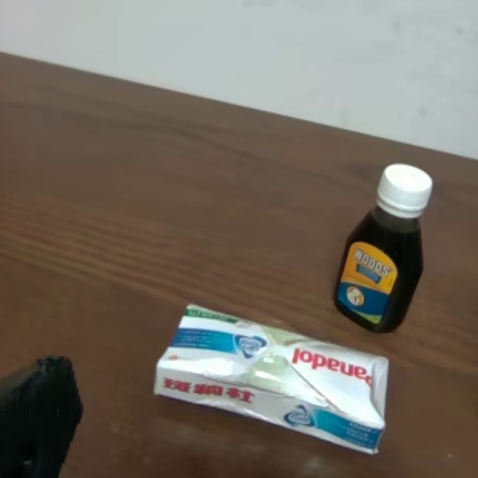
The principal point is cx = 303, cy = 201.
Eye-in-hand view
**Question:** pos of the small dark bottle relative to cam, x right, y up, z backward, in centimeters
**Answer:** (4.8, -4.2, -31.4)

